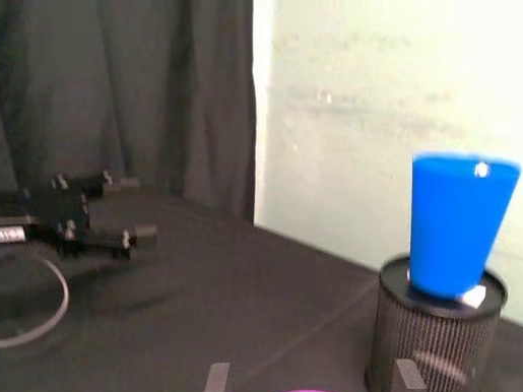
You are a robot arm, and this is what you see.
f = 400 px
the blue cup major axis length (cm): 10
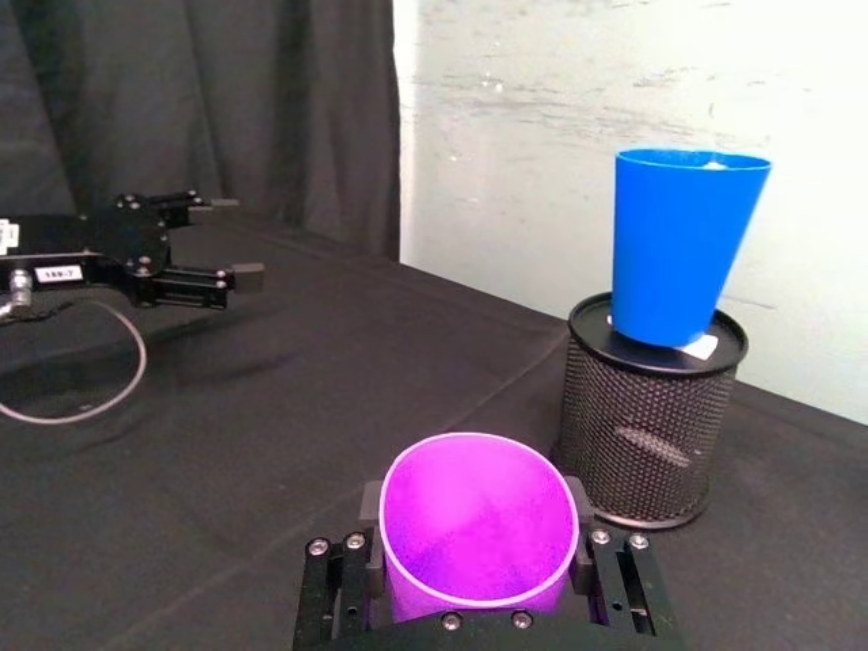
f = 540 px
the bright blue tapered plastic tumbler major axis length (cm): 9
